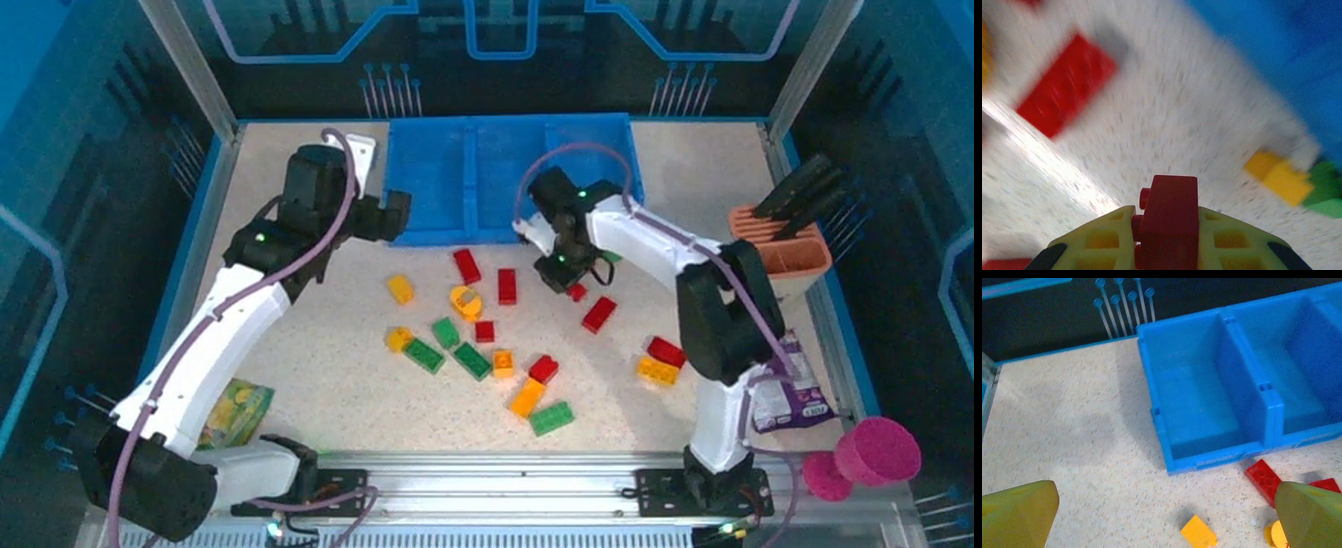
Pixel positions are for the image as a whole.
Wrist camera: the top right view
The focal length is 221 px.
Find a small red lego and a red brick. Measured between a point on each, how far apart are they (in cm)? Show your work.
Small red lego: pixel (1169, 210), depth ≈ 7.7 cm
Red brick: pixel (1066, 84), depth ≈ 13.3 cm
Gap across the image ≈ 8.4 cm
Depth gap = 13.3 - 7.7 = 5.6 cm
Total distance = √(gap across the image² + depth gap²) = √(8.4² + 5.6²) = 10.1 cm
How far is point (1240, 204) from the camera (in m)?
0.181
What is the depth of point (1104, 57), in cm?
13.1
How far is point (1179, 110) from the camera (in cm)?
16.2
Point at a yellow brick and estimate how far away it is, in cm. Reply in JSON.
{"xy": [1279, 174], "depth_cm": 14.4}
